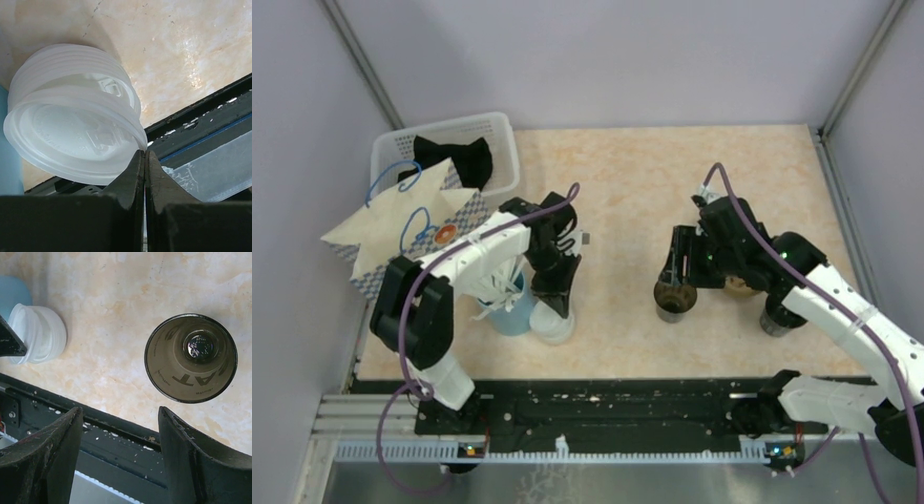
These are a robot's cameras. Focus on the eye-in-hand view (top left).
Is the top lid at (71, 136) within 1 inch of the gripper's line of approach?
no
